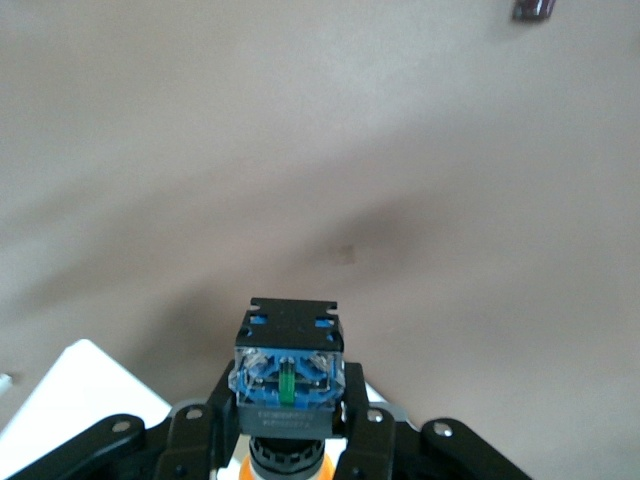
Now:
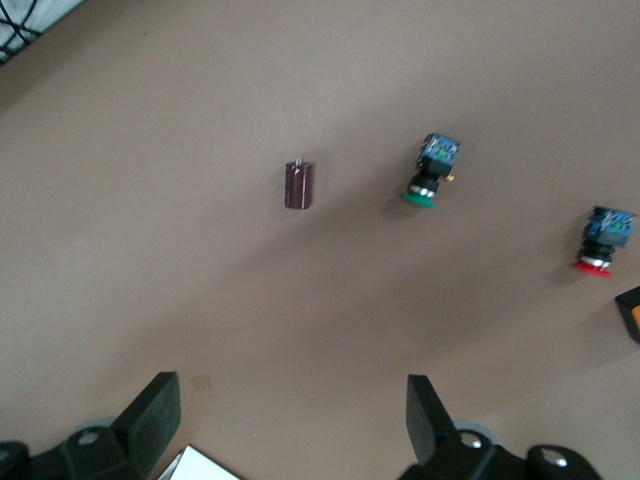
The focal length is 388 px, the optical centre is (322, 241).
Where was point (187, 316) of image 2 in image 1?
[345, 163]
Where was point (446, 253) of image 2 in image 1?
out of view
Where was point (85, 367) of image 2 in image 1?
[208, 219]
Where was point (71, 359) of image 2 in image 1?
[194, 207]
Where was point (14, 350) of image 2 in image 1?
[131, 189]
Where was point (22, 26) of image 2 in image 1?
out of view
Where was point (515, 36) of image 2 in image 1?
out of view
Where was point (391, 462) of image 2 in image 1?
[551, 380]
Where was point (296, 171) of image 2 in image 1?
out of view
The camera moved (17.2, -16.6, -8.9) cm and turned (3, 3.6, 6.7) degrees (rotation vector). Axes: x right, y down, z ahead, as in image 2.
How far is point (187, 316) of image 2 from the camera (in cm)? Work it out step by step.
Same point in image 1: (345, 163)
Lens distortion: small
Without the rotation = (345, 163) rotated by (-3, -3.6, -6.7) degrees = (313, 183)
Disparity in y = 183 − 316 = -133 px
Pixels from centre = 183 − 241 = -58 px
Depth = (focal length × move down − pixels from centre × move ahead) ÷ disparity = (388 × (-16.6) − (-58) × (-8.9)) ÷ (-133) = (-6440.8 − 516.2) ÷ (-133) = -6957 ÷ (-133) = 52.3 cm
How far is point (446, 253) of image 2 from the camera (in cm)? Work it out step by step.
Same point in image 1: out of view, so can't triangulate
Estimated depth ≈ 48.0 cm
